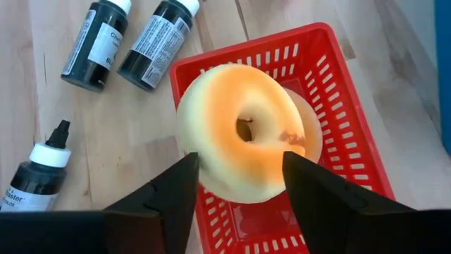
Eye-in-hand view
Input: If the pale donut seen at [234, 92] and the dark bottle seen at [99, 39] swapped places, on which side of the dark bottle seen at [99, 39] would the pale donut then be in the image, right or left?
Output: Left.
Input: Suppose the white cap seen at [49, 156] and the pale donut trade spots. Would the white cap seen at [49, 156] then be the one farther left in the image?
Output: No.
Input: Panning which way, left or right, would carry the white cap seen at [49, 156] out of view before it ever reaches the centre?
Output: Right.
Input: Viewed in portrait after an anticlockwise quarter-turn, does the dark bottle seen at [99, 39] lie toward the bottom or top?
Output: Bottom.
